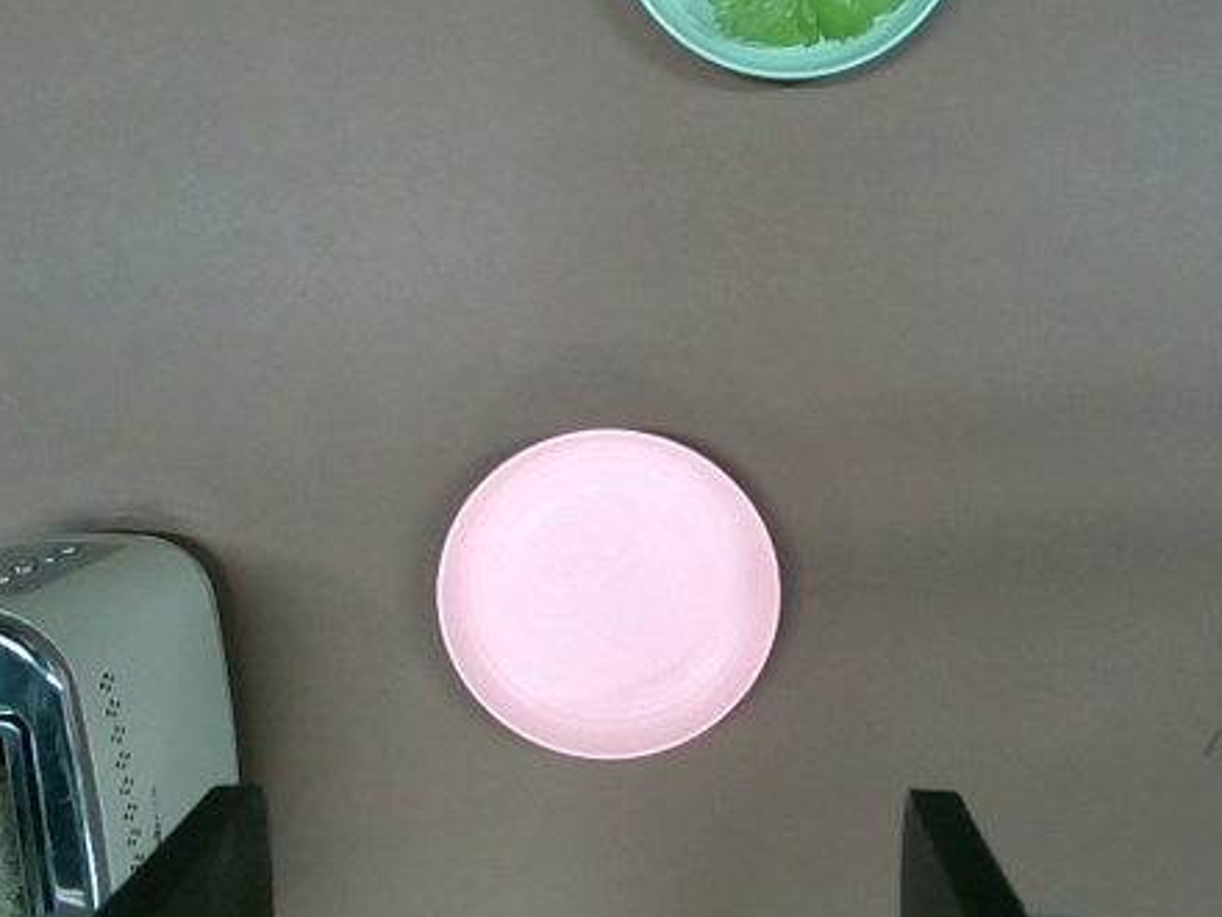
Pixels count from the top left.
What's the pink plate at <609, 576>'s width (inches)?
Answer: roughly 7.9 inches
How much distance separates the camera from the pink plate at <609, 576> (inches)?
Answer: roughly 25.2 inches
